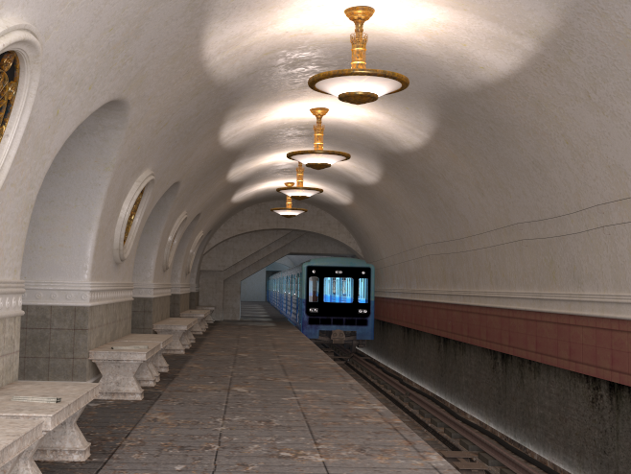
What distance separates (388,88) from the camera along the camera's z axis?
27.5 ft

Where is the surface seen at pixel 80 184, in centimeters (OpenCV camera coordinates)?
(-244, -54, 866)

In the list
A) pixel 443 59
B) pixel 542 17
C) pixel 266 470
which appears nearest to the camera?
pixel 266 470

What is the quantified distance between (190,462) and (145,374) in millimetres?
4415

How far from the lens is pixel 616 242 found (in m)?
9.14

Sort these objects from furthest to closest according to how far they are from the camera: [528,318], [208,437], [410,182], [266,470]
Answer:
[410,182]
[528,318]
[208,437]
[266,470]

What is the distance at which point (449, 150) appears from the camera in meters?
12.9

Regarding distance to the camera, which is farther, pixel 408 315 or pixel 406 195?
pixel 408 315

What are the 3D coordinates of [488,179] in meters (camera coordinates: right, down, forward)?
(2.47, -0.82, 12.35)

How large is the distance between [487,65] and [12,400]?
6.23m

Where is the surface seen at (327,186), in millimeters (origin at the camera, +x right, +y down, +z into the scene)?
(309, -1329, 22428)

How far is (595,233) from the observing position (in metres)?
9.60

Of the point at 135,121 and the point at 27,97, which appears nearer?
the point at 27,97

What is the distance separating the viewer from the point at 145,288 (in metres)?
14.8

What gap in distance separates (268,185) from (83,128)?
49.0 ft

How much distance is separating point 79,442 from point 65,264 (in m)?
3.35

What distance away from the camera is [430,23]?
28.6 feet

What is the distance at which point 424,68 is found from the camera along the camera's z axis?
1021cm

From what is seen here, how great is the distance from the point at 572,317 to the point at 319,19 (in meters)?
4.75

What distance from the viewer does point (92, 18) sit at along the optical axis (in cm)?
547

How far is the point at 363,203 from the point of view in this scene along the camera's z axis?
2182 centimetres

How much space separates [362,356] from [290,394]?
711 inches

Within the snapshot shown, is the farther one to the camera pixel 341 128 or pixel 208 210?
pixel 208 210
